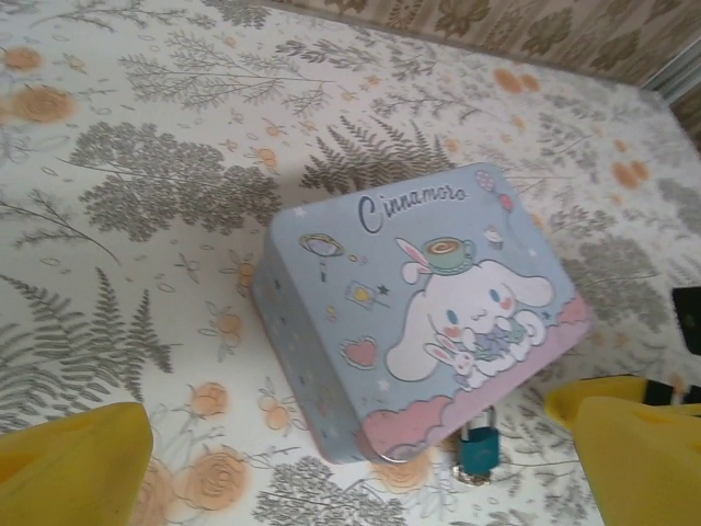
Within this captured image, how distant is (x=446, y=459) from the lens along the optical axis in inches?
10.47

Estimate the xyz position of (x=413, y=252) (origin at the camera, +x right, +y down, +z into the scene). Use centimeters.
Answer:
(3.2, -0.6, 22.9)

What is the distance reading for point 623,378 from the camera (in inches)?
10.67

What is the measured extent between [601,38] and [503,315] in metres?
0.56

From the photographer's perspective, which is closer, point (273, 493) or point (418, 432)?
point (418, 432)

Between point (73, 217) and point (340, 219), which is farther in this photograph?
point (73, 217)

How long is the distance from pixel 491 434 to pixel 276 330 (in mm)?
141

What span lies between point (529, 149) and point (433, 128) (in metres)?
0.12

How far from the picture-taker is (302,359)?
21.6 centimetres

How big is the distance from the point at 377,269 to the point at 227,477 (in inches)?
5.17

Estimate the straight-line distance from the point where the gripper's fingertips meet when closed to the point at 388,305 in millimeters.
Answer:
117

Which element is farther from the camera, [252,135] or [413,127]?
[413,127]

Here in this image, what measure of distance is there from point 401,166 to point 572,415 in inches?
8.97

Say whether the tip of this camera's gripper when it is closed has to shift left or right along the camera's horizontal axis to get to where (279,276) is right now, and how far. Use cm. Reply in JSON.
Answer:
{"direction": "left", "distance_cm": 3.8}

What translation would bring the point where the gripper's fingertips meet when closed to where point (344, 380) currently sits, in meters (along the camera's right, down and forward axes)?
(-0.006, 0.016, 0.090)

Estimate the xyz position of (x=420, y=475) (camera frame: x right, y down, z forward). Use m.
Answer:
(0.040, 0.127, 0.255)

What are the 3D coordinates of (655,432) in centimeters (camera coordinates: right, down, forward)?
(5.2, 2.9, 7.3)

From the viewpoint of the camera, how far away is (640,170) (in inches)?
20.90

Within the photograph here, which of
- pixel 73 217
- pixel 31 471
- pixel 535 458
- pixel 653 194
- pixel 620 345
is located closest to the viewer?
pixel 31 471

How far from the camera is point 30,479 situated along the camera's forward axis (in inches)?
2.47

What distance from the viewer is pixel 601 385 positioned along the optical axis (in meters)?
0.27

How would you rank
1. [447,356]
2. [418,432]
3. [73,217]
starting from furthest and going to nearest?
1. [73,217]
2. [447,356]
3. [418,432]

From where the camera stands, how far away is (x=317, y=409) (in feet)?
0.72

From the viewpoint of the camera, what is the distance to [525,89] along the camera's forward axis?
509mm

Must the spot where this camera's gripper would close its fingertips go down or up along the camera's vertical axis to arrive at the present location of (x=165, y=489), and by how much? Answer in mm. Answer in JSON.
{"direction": "down", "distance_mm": 75}

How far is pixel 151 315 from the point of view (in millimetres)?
237

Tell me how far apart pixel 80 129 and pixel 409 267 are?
0.23 m
